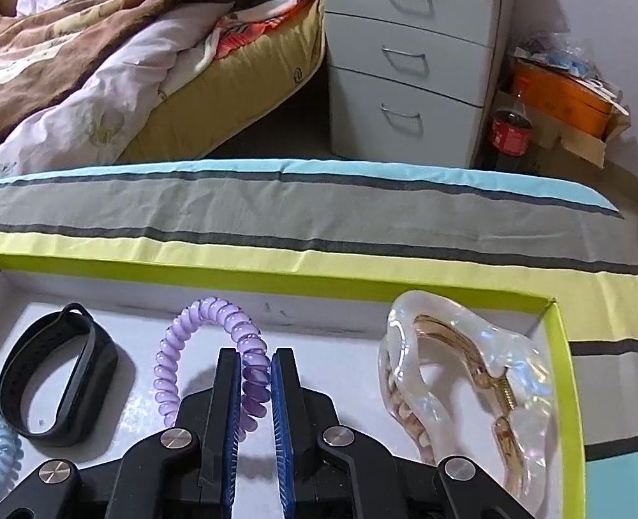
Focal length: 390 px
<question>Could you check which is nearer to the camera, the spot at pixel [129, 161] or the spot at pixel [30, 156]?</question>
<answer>spot at pixel [30, 156]</answer>
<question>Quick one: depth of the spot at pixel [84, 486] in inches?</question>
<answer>2.3</answer>
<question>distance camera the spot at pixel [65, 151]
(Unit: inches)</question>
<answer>16.6</answer>
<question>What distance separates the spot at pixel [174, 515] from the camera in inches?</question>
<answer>2.3</answer>
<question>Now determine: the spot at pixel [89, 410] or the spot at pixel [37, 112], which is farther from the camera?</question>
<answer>spot at pixel [37, 112]</answer>
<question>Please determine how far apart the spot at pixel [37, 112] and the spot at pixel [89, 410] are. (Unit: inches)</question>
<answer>20.9</answer>
